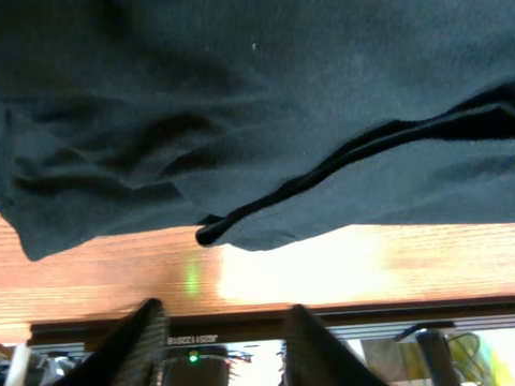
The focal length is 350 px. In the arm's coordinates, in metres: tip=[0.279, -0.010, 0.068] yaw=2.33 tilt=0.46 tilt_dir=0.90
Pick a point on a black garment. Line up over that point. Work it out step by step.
Black garment: pixel (275, 121)
Spot straight below the gripper: (215, 165)
Gap right in the picture ~ 0.022 m
Gap up in the picture ~ 0.013 m
Picture right, in the arm's axes = (cos(yaw), sin(yaw)) = (cos(2.33), sin(2.33)) = (-0.688, 0.725)
Picture up, in the arm's axes = (-sin(yaw), cos(yaw)) = (-0.725, -0.688)
Move = gap right * picture right + gap up * picture up = 0.022 * (-0.688, 0.725) + 0.013 * (-0.725, -0.688) = (-0.025, 0.007) m
New position = tip + move = (0.279, -0.010) + (-0.025, 0.007) = (0.254, -0.003) m
Distance to move = sqrt((-0.025)**2 + 0.007**2) = 0.026 m
Lined up already (within 0.02 m)? 0.026 >= 0.02, so no
